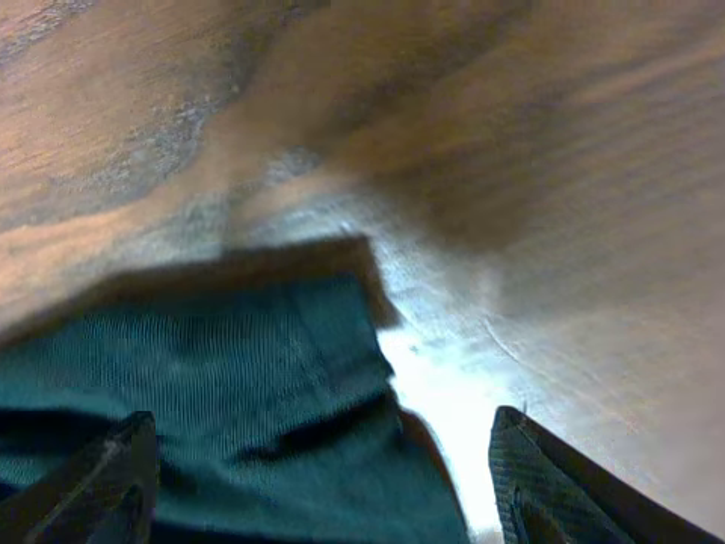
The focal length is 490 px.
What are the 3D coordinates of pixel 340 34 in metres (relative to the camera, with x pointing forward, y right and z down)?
(0.097, -0.004, -0.047)

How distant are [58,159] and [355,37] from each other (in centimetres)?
7.3

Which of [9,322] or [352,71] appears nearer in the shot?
[352,71]

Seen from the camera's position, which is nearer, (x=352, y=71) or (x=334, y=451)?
(x=352, y=71)

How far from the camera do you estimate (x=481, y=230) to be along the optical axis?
0.110 metres

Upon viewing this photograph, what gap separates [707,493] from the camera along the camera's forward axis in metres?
0.132

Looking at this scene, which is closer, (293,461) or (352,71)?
(352,71)

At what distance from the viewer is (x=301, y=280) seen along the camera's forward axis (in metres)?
0.116

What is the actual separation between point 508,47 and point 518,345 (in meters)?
0.066

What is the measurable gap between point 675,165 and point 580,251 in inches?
0.95

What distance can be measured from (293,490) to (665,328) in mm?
96

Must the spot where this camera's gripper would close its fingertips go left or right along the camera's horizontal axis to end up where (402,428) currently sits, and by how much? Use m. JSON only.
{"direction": "right", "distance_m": 0.019}

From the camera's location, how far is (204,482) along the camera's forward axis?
126 millimetres

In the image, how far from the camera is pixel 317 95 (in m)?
0.101

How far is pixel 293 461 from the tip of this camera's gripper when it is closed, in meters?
0.029

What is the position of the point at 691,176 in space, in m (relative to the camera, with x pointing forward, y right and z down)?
(0.104, 0.066, -0.019)

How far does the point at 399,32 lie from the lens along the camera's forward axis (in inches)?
3.79

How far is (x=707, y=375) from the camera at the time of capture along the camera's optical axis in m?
0.120

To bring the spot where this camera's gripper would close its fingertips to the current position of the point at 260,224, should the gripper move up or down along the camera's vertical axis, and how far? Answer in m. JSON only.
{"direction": "up", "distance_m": 0.045}

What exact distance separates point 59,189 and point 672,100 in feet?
0.435

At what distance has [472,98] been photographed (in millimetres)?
100

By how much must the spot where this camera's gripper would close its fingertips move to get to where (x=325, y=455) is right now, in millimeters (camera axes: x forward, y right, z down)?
(26, -1, 11)

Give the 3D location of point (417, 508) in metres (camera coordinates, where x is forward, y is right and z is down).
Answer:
(0.133, 0.014, 0.063)

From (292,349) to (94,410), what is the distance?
0.059 metres

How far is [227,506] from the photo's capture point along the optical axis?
0.129 metres
